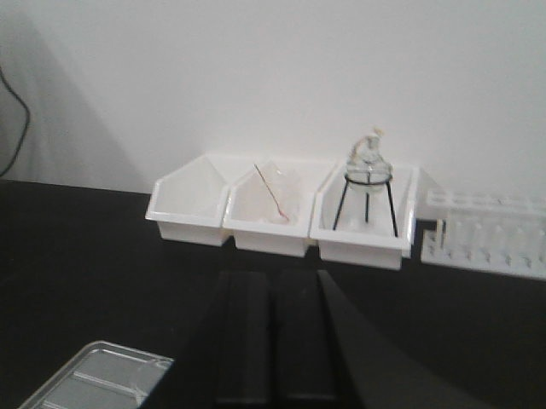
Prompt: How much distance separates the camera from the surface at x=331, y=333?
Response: 85 mm.

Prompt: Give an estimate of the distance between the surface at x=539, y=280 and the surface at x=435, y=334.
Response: 220 mm.

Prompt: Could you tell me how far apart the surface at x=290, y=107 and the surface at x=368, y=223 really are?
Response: 282 mm.

